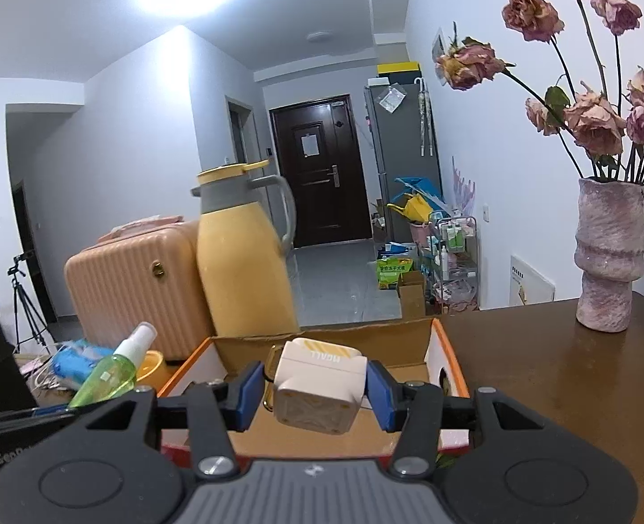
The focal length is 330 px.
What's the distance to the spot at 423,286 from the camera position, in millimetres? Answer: Estimated at 2093mm.
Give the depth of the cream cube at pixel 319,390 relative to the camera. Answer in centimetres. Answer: 13cm or so.
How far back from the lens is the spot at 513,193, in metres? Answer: That's 1.25m.
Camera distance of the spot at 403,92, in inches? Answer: About 104in.
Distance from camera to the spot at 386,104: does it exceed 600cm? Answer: nope
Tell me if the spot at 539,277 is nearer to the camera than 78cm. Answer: nope
